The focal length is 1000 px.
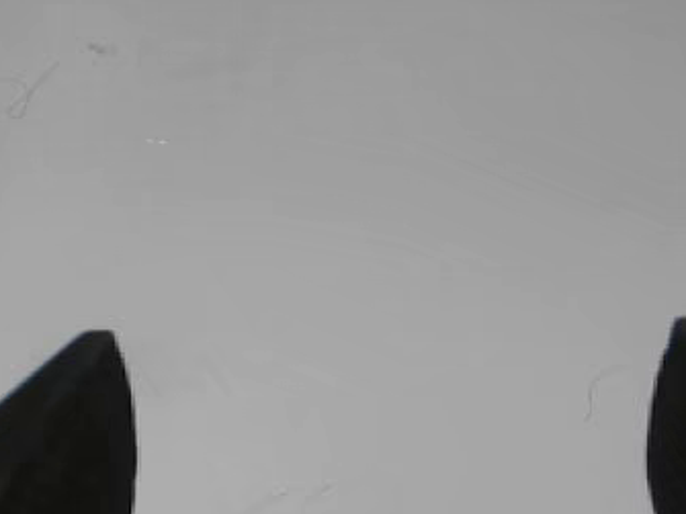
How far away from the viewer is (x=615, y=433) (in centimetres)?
33.8

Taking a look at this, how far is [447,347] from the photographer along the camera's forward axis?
35.8 centimetres

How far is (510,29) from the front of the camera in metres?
0.444

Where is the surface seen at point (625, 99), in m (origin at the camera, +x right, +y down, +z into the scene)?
(0.121, -0.067, 0.419)

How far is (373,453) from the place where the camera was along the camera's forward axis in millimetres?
337

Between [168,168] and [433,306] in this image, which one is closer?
[433,306]

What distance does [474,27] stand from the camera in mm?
446

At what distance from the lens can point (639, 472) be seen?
33.0 centimetres

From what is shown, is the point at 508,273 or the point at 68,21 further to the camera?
the point at 68,21

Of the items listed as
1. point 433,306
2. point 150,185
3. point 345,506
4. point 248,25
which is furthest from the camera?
point 248,25

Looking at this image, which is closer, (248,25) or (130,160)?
(130,160)

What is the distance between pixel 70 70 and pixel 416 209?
16.4cm

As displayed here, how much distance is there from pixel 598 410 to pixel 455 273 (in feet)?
0.237

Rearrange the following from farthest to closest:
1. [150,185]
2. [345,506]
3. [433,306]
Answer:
[150,185]
[433,306]
[345,506]

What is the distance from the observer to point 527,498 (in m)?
0.327

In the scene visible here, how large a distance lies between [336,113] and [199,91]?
6.0 centimetres

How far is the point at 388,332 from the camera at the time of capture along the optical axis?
36.2cm

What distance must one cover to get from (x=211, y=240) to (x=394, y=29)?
0.442ft

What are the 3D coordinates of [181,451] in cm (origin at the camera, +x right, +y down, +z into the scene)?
(-5.3, 6.4, 34.0)

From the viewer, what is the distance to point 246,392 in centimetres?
35.1

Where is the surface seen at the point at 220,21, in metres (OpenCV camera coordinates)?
(-0.055, -0.106, 0.451)

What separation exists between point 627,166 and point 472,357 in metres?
0.109

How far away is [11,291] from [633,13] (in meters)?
0.291
